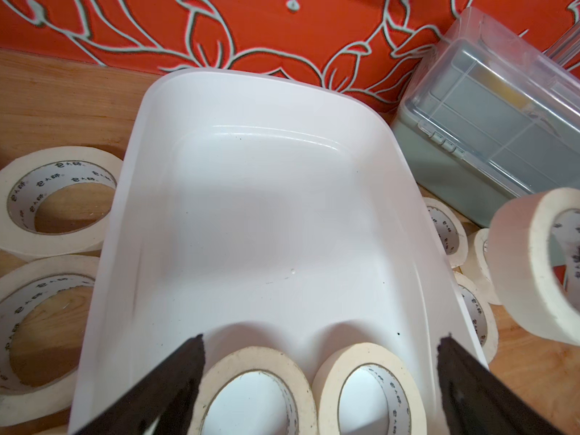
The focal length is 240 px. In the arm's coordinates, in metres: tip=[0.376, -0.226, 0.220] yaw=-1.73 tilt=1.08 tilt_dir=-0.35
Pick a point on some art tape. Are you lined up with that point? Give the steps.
Art tape: pixel (568, 216)
Where the gripper would land if lowered vertically: (257, 366)
Gap right in the image ~ 0.219 m
Gap up in the image ~ 0.097 m
Image right, in the arm's axes = (cos(yaw), sin(yaw)) = (cos(-1.73), sin(-1.73)) = (-0.159, -0.987)
Image up, in the arm's axes = (-sin(yaw), cos(yaw)) = (0.987, -0.159)
Move = gap right * image right + gap up * image up = 0.219 * (-0.159, -0.987) + 0.097 * (0.987, -0.159) = (0.061, -0.232) m
Goal = tip + move = (0.376, -0.226) + (0.061, -0.232) = (0.437, -0.458) m
Distance to move = sqrt(0.061**2 + (-0.232)**2) = 0.240 m
Lined up (within 0.02 m)? 0.240 >= 0.02, so no
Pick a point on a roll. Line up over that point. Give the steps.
Roll: pixel (53, 168)
Where the gripper would land if lowered vertically: (257, 366)
Gap right in the image ~ -0.228 m
Gap up in the image ~ 0.161 m
Image right, in the arm's axes = (cos(yaw), sin(yaw)) = (cos(-1.73), sin(-1.73)) = (-0.159, -0.987)
Image up, in the arm's axes = (-sin(yaw), cos(yaw)) = (0.987, -0.159)
Move = gap right * image right + gap up * image up = -0.228 * (-0.159, -0.987) + 0.161 * (0.987, -0.159) = (0.195, 0.199) m
Goal = tip + move = (0.376, -0.226) + (0.195, 0.199) = (0.571, -0.027) m
Distance to move = sqrt(0.195**2 + 0.199**2) = 0.279 m
Already lined up (within 0.02 m)? 0.279 >= 0.02, so no
